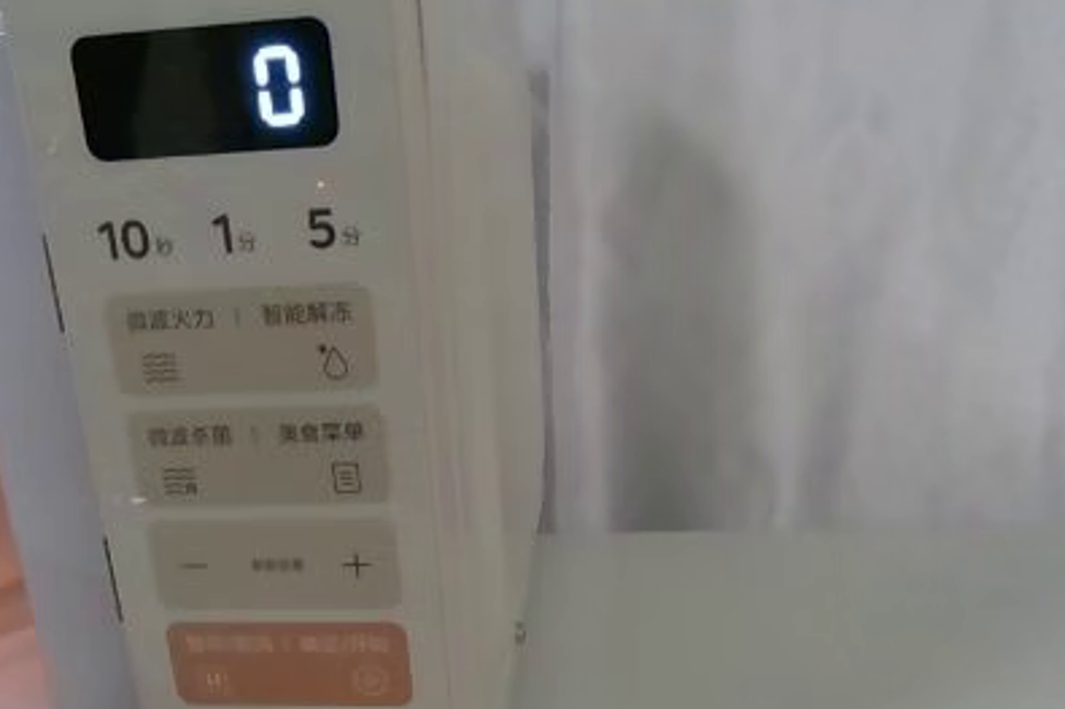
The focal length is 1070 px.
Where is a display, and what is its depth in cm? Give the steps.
Pixel: (230, 87)
Opposite edges: (80, 101), (332, 80)
Apparent size = √((332 - 80)² + (101 - 80)²) = 253 px
True size ≈ 5.1 cm
Depth = focal length · true size / apparent size = 1070 · 5.1 / 253 = 21.6 cm
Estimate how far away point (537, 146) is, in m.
0.529
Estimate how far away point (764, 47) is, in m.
0.504
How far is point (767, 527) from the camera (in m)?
0.585
